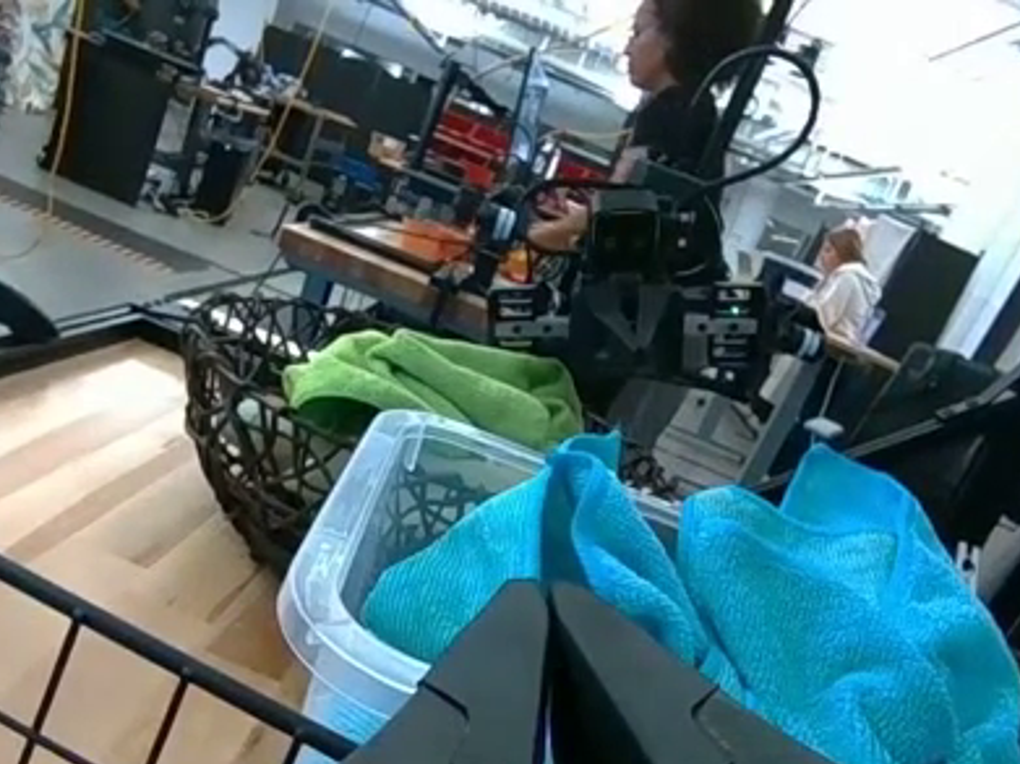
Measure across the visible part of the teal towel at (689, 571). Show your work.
True span ~ 18.5 cm
Edges: (470, 513), (1009, 657)
Span in pixels = sqrt((1009 - 470)**2 + (657 - 513)**2) = 558 px
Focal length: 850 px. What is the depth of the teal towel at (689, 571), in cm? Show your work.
Distance = focal length * true span / span in pixels = 850 * 18.5 / 558 = 28.2 cm
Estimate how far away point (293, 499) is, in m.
0.449
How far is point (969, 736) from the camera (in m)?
0.255
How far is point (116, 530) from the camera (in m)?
0.468
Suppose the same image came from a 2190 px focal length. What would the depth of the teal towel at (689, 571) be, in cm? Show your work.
Distance = focal length * true span / span in pixels = 2190 * 18.5 / 558 = 72.6 cm
